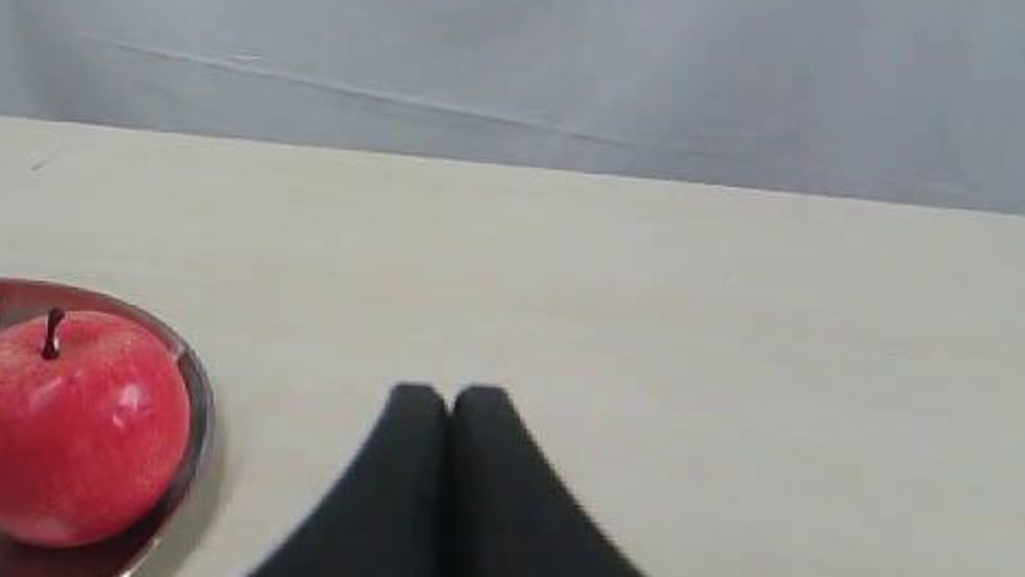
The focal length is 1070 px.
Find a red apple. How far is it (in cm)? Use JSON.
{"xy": [66, 421], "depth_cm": 35.8}
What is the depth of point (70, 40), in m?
1.197
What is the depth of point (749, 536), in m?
0.405
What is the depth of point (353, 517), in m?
0.086
